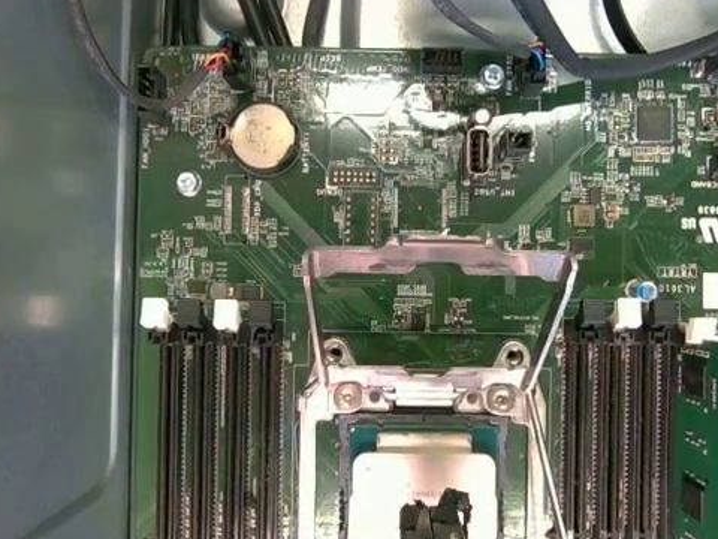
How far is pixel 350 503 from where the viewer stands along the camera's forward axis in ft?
0.576

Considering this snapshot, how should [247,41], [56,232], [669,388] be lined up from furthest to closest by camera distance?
1. [247,41]
2. [669,388]
3. [56,232]

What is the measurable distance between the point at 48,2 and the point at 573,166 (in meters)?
0.150

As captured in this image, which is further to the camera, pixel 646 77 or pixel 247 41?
pixel 247 41

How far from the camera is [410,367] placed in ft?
0.602

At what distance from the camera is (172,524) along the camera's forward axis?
183mm

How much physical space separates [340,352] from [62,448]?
7.9 centimetres

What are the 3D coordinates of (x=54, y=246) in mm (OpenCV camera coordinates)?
(-75, -6, 150)

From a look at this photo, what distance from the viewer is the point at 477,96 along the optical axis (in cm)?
18.7

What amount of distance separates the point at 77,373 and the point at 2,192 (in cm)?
5.4

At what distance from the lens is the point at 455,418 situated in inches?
7.01

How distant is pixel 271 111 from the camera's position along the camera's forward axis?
18.4cm

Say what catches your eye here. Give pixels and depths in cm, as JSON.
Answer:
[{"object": "open socket", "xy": [365, 394], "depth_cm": 17.9}, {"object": "chip", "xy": [380, 493], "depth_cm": 17.4}]

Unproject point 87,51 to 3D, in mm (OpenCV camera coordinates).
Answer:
(-70, -56, 158)

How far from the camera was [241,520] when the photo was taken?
0.600 feet

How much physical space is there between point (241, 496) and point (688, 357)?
0.461 ft

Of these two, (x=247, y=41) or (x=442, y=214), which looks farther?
(x=247, y=41)

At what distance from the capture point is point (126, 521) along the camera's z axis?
0.612 ft
